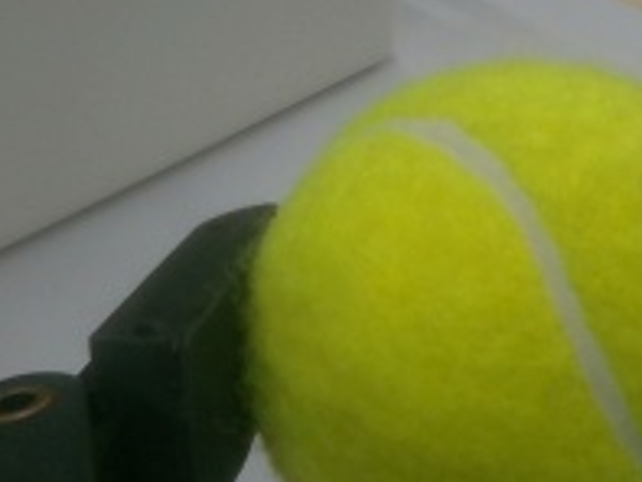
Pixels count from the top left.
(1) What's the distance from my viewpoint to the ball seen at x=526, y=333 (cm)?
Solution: 6.4
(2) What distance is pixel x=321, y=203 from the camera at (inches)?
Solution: 3.0
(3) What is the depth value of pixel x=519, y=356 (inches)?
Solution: 2.5
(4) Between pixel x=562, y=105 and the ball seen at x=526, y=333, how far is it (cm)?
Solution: 2.4
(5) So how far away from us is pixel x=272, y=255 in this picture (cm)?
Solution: 8.1
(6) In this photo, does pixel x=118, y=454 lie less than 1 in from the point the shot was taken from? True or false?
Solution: False
